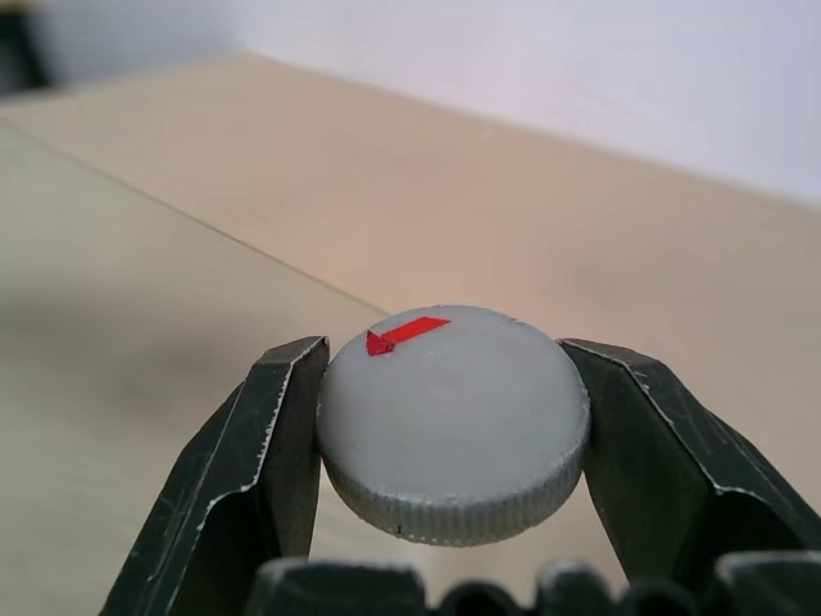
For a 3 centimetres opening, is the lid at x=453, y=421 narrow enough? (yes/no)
no
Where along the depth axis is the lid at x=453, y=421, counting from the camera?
3.2 inches
